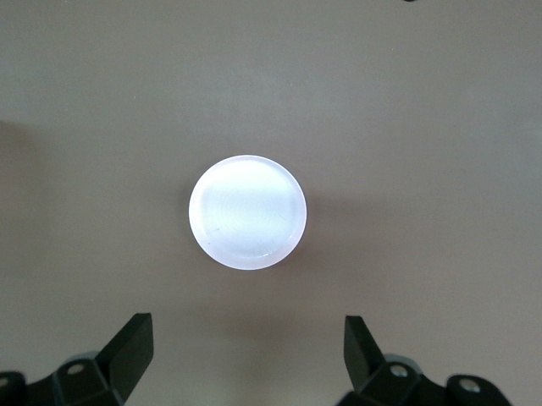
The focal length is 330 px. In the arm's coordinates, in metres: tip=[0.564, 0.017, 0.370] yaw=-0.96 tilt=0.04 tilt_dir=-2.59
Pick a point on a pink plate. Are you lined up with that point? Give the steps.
Pink plate: pixel (247, 211)
Spot straight below the gripper: (264, 205)
Error right in the picture ≈ -0.027 m
Error up in the picture ≈ -0.011 m
Picture right, in the arm's axes = (cos(yaw), sin(yaw)) = (cos(-0.96), sin(-0.96)) = (0.574, -0.819)
Picture up, in the arm's axes = (-sin(yaw), cos(yaw)) = (0.819, 0.574)
Move = error right × picture right + error up × picture up = -0.027 × (0.574, -0.819) + (-0.011) × (0.819, 0.574) = (-0.025, 0.016) m
Target = tip + move = (0.564, 0.017) + (-0.025, 0.016) = (0.539, 0.033) m
Distance to move = √((-0.025)² + 0.016²) = 0.030 m
Lined up (within 0.02 m)? 0.030 ≥ 0.02, so no
